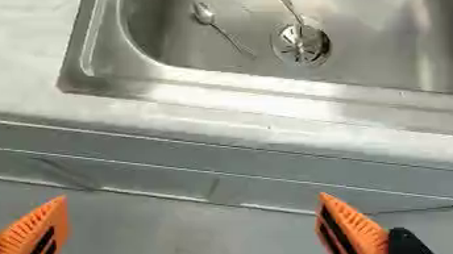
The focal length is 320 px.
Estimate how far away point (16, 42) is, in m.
0.353
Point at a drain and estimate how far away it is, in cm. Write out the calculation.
Location: (302, 46)
Edge pixels: (271, 44), (329, 44)
Span in the image = 329 - 271 = 58 px
Actual span ≈ 10.4 cm
Depth = focal length × actual span / span in the image = 320 × 10.4 / 58 = 57.4 cm
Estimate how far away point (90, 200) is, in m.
1.042
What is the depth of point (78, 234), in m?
1.008
